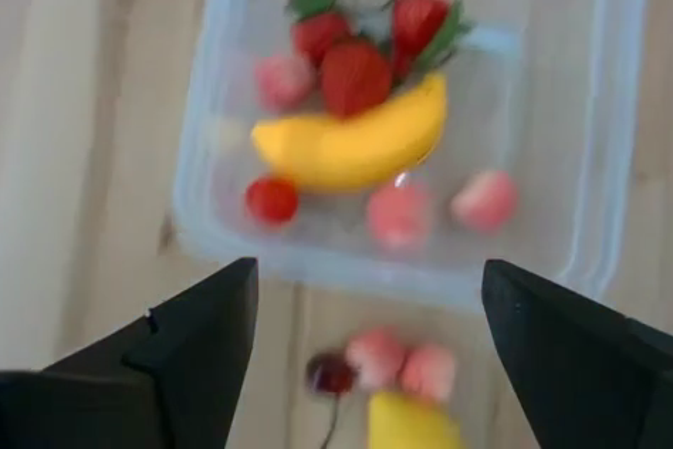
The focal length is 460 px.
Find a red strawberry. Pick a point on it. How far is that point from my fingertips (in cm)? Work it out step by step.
Where the fingertips would meet: pixel (373, 280), depth ≈ 11.0 cm
Red strawberry: pixel (357, 74), depth ≈ 20.7 cm
Forward = object depth - fingertip depth = 20.7 - 11.0 = 9.7 cm
Right of the fingertips ≈ 0.2 cm
Down from the fingertips ≈ -7.5 cm
Total distance = √(forward² + right² + down²) = √(9.7² + 0.2² + (-7.5)²) = 12.3 cm
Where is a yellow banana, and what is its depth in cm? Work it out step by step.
Pixel: (334, 155)
Opposite edges: (270, 166), (446, 116)
Apparent size = √((446 - 270)² + (166 - 116)²) = 183 px
Real size ≈ 8.3 cm
Depth = focal length × real size / apparent size = 460 × 8.3 / 183 = 20.9 cm
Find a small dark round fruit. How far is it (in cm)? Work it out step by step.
Pixel: (331, 372)
Opposite edges: (307, 373), (355, 373)
Apparent size = 355 - 307 = 48 px
Real size ≈ 2.2 cm
Depth = focal length × real size / apparent size = 460 × 2.2 / 48 = 21.1 cm
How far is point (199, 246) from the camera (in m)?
0.220
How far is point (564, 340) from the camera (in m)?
0.075
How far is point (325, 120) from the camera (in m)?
0.208
